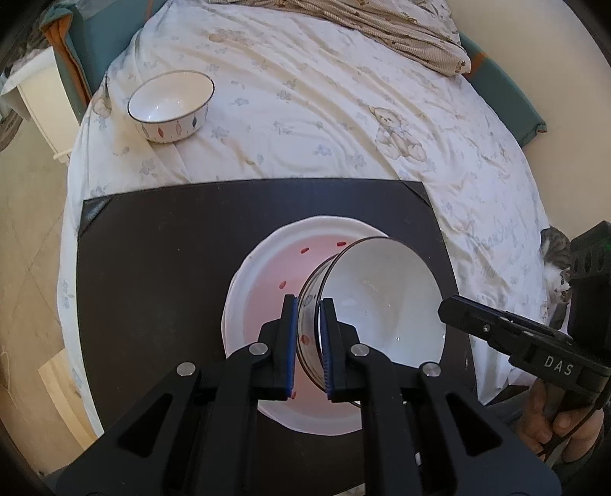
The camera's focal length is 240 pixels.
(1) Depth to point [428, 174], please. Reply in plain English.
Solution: 35.6 centimeters from the camera.
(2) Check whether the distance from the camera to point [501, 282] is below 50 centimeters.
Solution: yes
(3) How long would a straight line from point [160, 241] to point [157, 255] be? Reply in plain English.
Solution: I get 1.5 centimeters.
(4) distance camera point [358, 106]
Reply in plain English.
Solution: It's roughly 36.5 centimeters from the lens.
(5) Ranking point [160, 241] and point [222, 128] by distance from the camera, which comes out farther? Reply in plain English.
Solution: It's point [222, 128].
